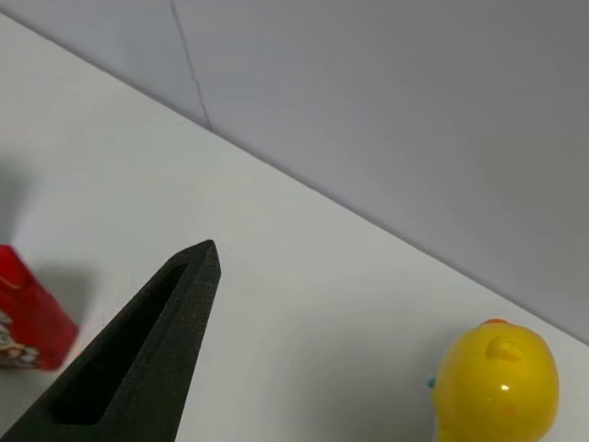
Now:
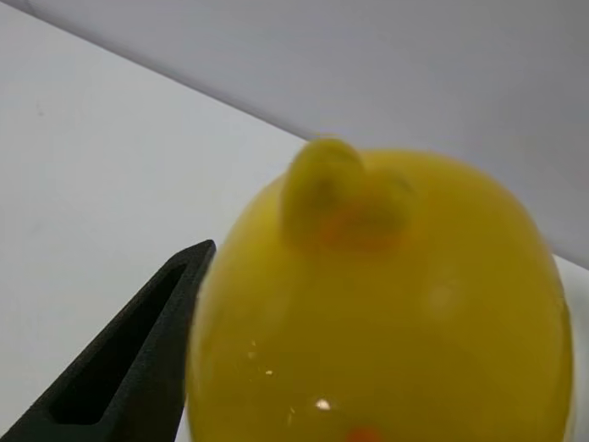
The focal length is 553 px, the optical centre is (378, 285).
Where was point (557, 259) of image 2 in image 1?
[547, 328]
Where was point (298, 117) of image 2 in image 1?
[388, 224]
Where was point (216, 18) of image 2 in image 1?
[343, 162]
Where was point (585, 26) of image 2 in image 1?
[565, 220]
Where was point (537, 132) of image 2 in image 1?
[539, 261]
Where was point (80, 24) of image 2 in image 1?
[234, 141]
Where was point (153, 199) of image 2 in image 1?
[301, 275]
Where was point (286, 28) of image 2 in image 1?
[391, 179]
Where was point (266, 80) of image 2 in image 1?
[370, 200]
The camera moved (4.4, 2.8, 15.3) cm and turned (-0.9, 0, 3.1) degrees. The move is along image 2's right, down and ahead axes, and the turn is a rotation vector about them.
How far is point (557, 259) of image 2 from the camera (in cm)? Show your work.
Match in image 1: (547, 328)
Lens distortion: small
Without the rotation = (547, 328) rotated by (0.9, 0, -3.1) degrees = (549, 310)
Disparity in y = 310 - 259 = 51 px
Pixels from centre = 310 - 285 = 25 px
Depth = (focal length × move down - pixels from centre × move ahead) / disparity = (553 × 2.8 - 25 × 15.3) / 51 = (1548.4 - 382.5) / 51 = 1165.9 / 51 = 22.9 cm
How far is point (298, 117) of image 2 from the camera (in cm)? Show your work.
Match in image 1: (388, 224)
Lens distortion: small
Without the rotation = (388, 224) rotated by (0.9, 0, -3.1) degrees = (384, 215)
Disparity in y = 215 - 117 = 98 px
Pixels from centre = 215 - 285 = -70 px
Depth = (focal length × move down - pixels from centre × move ahead) / disparity = (553 × 2.8 - (-70) × 15.3) / 98 = (1548.4 - (-1071)) / 98 = 2619.4 / 98 = 26.7 cm
